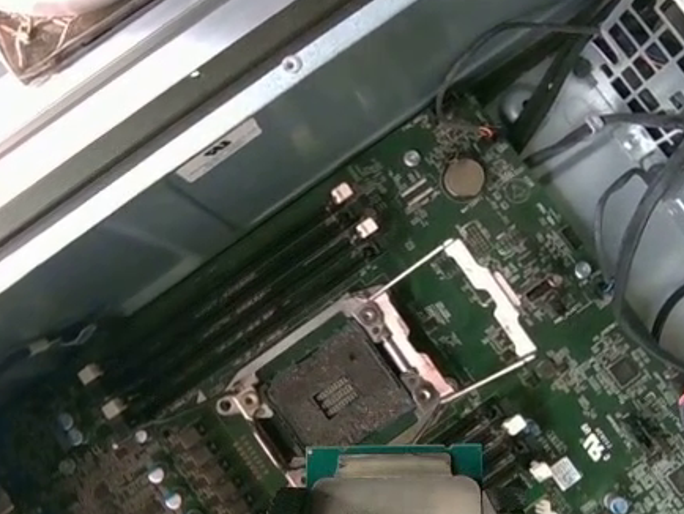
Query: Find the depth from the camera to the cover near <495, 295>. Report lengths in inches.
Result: Estimated at 12.0 inches.
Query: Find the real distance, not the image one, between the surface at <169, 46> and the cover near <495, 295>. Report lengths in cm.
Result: 22.3 centimetres or so.
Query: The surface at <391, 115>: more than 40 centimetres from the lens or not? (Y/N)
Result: N.
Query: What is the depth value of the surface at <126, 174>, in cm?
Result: I'd say 16.6 centimetres.
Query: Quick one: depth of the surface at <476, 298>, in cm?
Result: Roughly 30.7 centimetres.
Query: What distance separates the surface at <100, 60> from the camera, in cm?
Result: It's about 35.2 centimetres away.
